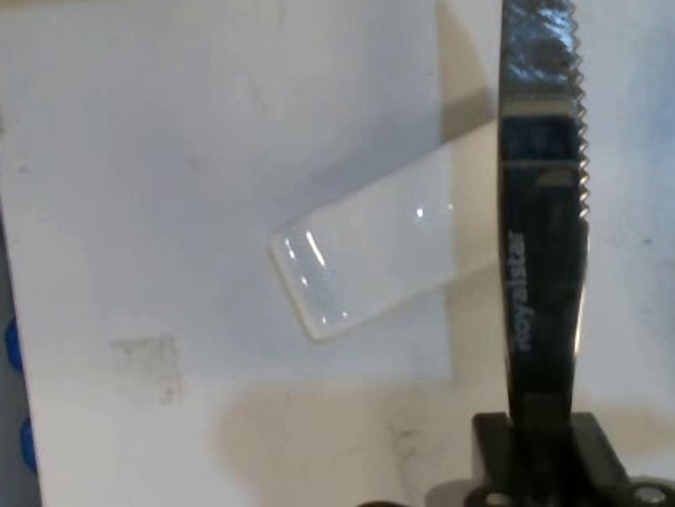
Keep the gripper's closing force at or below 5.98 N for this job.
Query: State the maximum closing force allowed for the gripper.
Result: 5.98 N
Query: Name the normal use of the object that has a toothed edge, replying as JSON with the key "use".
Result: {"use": "cutting food"}
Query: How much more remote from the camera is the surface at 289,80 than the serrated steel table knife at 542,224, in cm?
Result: Just about 9.1 cm.
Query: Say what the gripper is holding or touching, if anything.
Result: The gripper appears to be holding a dark, shiny metal utensil with a serrated edge and the word Royalstar on it.
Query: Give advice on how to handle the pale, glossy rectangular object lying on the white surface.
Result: Grip it gently by its long sides, as its glossy surface may be slippery.
